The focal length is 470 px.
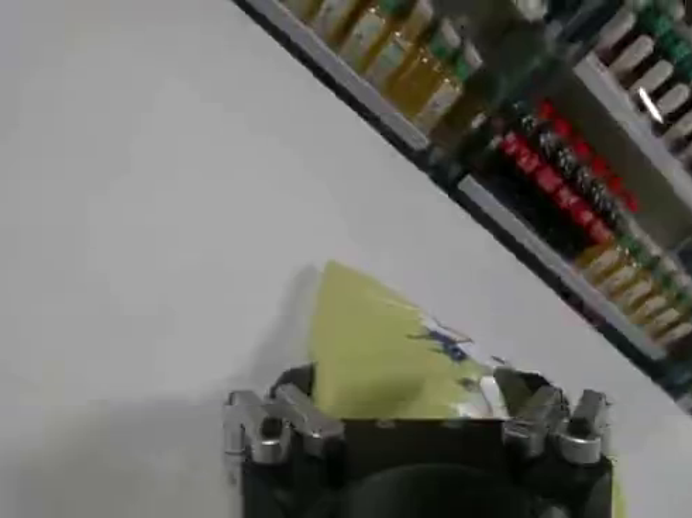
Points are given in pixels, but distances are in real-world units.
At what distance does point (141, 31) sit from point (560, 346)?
0.441 meters

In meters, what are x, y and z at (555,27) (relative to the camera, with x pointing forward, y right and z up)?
(0.855, 0.399, 0.441)

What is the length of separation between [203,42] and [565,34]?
0.772 metres

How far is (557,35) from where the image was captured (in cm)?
86.2

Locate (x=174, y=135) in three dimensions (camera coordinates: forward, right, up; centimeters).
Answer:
(26.4, -9.4, 6.8)

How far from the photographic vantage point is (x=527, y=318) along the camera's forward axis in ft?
1.446

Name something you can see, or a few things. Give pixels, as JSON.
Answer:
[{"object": "yellow cloth", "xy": [381, 359]}]

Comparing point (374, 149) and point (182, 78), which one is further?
point (374, 149)

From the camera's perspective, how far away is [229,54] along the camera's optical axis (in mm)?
380

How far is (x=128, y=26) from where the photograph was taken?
0.308 meters

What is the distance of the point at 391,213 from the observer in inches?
15.17

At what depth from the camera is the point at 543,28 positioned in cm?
86.5

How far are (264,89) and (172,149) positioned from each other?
15.0cm

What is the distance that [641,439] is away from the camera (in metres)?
0.427

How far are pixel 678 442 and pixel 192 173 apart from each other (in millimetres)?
584

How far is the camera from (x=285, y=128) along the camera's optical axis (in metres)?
0.360
